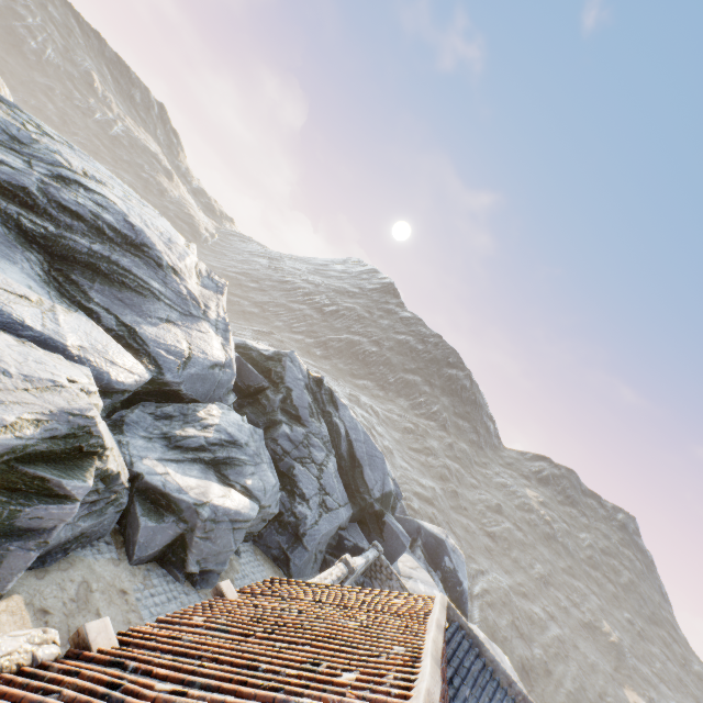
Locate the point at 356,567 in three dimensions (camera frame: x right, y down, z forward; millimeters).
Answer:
(196, 8544, 13914)

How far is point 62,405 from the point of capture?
7.23 metres

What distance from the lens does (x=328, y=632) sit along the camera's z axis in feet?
18.1

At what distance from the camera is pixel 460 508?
60812 millimetres

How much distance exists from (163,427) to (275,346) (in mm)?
60900

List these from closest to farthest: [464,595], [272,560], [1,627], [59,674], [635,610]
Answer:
[59,674]
[1,627]
[272,560]
[464,595]
[635,610]

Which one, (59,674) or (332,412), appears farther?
(332,412)

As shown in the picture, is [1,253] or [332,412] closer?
[1,253]

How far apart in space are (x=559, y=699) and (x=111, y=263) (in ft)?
182

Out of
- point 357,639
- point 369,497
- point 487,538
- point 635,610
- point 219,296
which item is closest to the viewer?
point 357,639

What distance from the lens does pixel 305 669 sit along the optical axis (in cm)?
425

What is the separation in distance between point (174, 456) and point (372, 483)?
1363 cm

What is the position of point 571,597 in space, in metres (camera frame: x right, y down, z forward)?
(37.97, 42.32, 60.59)

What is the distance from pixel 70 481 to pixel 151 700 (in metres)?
5.05

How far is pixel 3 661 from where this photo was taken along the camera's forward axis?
378 cm

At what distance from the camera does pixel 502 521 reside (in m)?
66.6

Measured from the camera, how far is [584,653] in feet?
157

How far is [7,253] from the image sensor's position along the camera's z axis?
1073cm

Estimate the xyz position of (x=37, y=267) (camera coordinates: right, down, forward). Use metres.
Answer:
(-10.32, -2.76, 11.56)

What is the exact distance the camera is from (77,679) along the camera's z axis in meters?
3.70

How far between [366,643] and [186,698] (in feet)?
8.42

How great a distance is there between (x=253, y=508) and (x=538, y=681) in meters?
44.3

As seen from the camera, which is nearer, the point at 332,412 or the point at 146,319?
the point at 146,319
